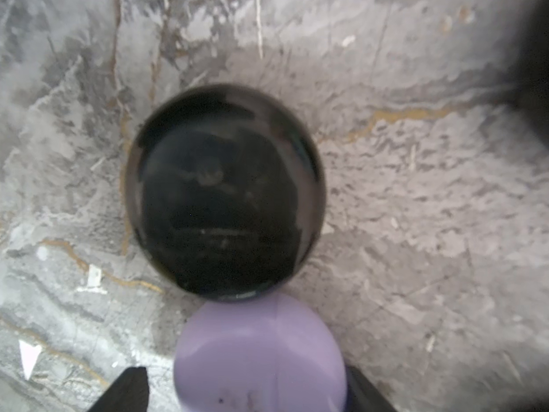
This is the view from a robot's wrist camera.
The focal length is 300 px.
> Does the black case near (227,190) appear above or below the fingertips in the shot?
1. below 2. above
2.
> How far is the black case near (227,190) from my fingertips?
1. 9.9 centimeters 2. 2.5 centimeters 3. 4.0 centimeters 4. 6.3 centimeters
4.
